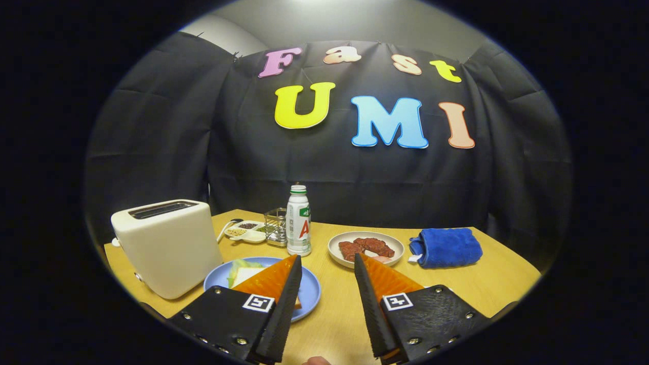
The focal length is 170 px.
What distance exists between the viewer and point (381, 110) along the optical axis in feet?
2.222

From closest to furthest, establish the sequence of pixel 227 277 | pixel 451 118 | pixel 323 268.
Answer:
pixel 227 277
pixel 323 268
pixel 451 118

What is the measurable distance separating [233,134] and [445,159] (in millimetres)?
1133

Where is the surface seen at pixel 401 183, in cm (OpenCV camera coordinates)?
(34.5, 0.6, 68.5)

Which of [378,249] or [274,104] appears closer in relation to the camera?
[378,249]

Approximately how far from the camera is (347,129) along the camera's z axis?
2.351ft

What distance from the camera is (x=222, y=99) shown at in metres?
0.799

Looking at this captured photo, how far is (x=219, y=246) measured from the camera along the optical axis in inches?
15.68

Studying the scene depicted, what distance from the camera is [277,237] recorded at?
1.529 feet

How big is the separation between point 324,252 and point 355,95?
0.787 metres

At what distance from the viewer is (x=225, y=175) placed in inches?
32.92

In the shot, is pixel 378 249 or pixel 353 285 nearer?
pixel 353 285

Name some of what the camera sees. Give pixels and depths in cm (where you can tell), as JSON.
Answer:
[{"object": "blue plate", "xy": [311, 291], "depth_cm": 23.1}, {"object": "folded blue towel", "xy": [446, 247], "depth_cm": 29.3}, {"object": "white tray", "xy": [337, 255]}, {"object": "wire rack", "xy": [276, 226]}, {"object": "cream toaster", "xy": [166, 244]}, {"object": "white bottle", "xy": [298, 220], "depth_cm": 39.4}]

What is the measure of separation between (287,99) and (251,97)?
0.255 metres

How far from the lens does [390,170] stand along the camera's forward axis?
691 millimetres

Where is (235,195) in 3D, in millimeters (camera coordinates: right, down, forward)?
(-508, 83, 836)

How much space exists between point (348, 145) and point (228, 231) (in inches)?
24.95

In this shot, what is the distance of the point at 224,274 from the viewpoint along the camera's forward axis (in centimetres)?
22.5
